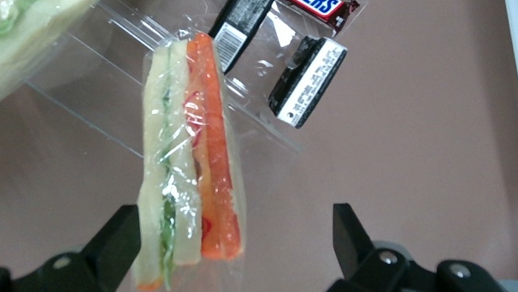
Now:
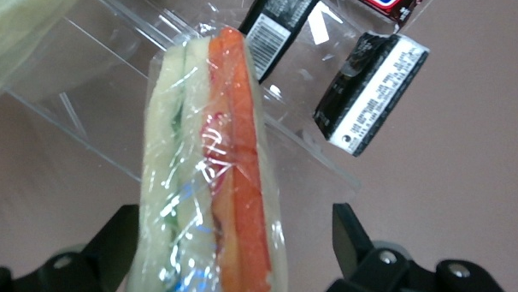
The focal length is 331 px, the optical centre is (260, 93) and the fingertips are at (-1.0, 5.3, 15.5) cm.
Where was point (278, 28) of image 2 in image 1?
[237, 33]
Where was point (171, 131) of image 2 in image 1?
[162, 105]
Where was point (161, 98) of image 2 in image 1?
[153, 83]
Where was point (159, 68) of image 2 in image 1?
[150, 62]
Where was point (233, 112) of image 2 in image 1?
[206, 91]
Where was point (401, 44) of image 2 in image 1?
[327, 45]
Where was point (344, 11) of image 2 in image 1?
[293, 18]
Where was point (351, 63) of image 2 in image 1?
[294, 59]
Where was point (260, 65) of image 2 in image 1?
[224, 60]
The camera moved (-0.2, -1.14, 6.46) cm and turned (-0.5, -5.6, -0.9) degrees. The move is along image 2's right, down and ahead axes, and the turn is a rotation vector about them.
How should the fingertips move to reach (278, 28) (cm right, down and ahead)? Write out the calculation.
In image 1: (237, 33)
Lens distortion: small
Corrected for the turn = (237, 33) rotated by (0.5, 5.6, 0.9) degrees = (270, 30)
Shift in x = 270 − 278 = -8 px, too small to triangulate
Depth by eye ≈ 18.2 cm
Right of the camera = (x − centre x) × depth ÷ focal length = (278 − 260) × 18.2 ÷ 331 = 1.0 cm
Down from the camera = (y − centre y) × depth ÷ focal length = (28 − 93) × 18.2 ÷ 331 = -3.6 cm
From the fingertips = (right, down, depth) − fingertips = (1.0, -3.6, 18.2) − (-1.0, 5.3, 15.5) = (2.0, -8.9, 2.7) cm
Is that point where the fingertips would close? no
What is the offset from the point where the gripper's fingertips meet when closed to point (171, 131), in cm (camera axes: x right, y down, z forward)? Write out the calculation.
In image 1: (162, 105)
Lens distortion: small
Corrected for the turn = (162, 105) rotated by (0.5, 5.6, 0.9) degrees = (196, 101)
Shift in y = 101 − 131 = -30 px
Pixels from centre = 101 − 93 = 8 px
Depth = (focal length × move down − pixels from centre × move ahead) ÷ shift = (331 × (-1.14) − 8 × 6.46) ÷ (-30) = (-377.34 − 51.68) ÷ (-30) = -429.02 ÷ (-30) = 14.3 cm
Right of the camera = (x − centre x) × depth ÷ focal length = (171 − 260) × 14.3 ÷ 331 = -3.8 cm
Down from the camera = (y − centre y) × depth ÷ focal length = (131 − 93) × 14.3 ÷ 331 = 1.6 cm
From the fingertips = (right, down, depth) − fingertips = (-3.8, 1.6, 14.3) − (-1.0, 5.3, 15.5) = (-2.8, -3.7, -1.2) cm
Is that point where the fingertips would close? no
